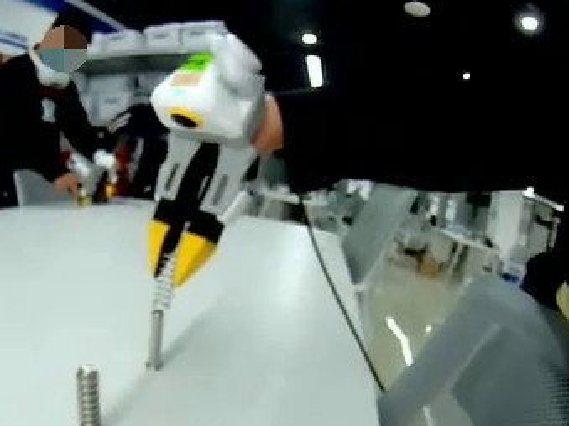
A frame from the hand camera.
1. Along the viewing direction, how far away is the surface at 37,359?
9.8in
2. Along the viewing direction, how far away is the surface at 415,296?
150.9in
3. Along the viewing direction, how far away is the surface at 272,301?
21.7in
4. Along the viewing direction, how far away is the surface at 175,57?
93.9in
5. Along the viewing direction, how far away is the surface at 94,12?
108.9in
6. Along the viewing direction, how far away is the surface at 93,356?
11.2in
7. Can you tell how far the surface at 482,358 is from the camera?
10.8in
